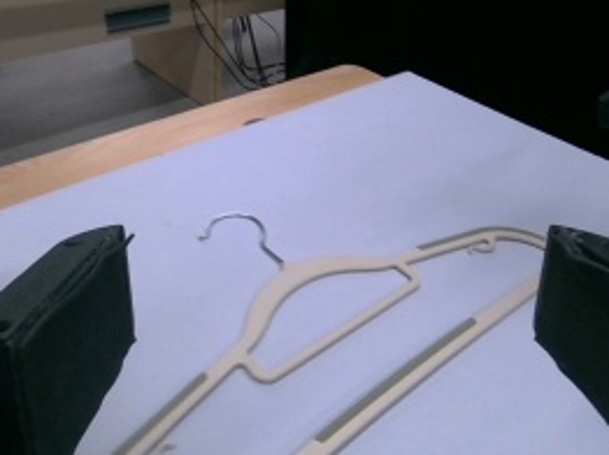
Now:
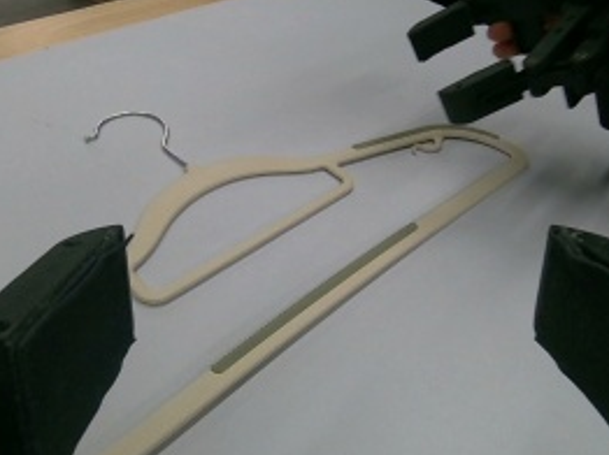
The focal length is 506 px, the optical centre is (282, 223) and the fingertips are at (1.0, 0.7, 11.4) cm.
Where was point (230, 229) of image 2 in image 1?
[321, 320]
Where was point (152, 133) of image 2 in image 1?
[253, 233]
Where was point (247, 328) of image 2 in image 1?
[341, 405]
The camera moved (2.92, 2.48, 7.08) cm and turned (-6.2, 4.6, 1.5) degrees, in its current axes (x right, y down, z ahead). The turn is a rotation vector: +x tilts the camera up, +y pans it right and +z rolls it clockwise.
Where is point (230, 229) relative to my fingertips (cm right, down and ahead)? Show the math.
In image 1: (321, 320)
Lens distortion: small
Without the rotation = (321, 320) rotated by (6.2, -4.6, -1.5) degrees = (282, 263)
Shift in x = 282 - 230 = 52 px
Pixels from centre = 282 - 282 = 0 px
Depth = (focal length × move right - pixels from centre × move ahead) / shift = (506 × 2.92 - 0 × 7.08) / 52 = (1477.52 - 0) / 52 = 1477.52 / 52 = 28.4 cm
Right of the camera = (x - centre x) × depth / focal length = (230 - 282) × 28.4 / 506 = -2.9 cm
Down from the camera = (y - centre y) × depth / focal length = (229 - 223) × 28.4 / 506 = 0.3 cm
Offset = (right, down, depth) - fingertips = (-2.9, 0.3, 28.4) - (1.0, 0.7, 11.4) = (-3.9, -0.4, 17.0) cm
Is that point where the fingertips would close? no
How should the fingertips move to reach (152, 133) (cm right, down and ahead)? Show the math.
In image 1: (253, 233)
Lens distortion: small
Without the rotation = (253, 233) rotated by (6.2, -4.6, -1.5) degrees = (211, 179)
Shift in x = 211 - 152 = 59 px
Pixels from centre = 211 - 282 = -71 px
Depth = (focal length × move right - pixels from centre × move ahead) / shift = (506 × 2.92 - (-71) × 7.08) / 59 = (1477.52 - (-502.68)) / 59 = 1980.2 / 59 = 33.6 cm
Right of the camera = (x - centre x) × depth / focal length = (152 - 282) × 33.6 / 506 = -8.6 cm
Down from the camera = (y - centre y) × depth / focal length = (133 - 223) × 33.6 / 506 = -6.0 cm
Offset = (right, down, depth) - fingertips = (-8.6, -6.0, 33.6) - (1.0, 0.7, 11.4) = (-9.6, -6.7, 22.2) cm
Is that point where the fingertips would close? no
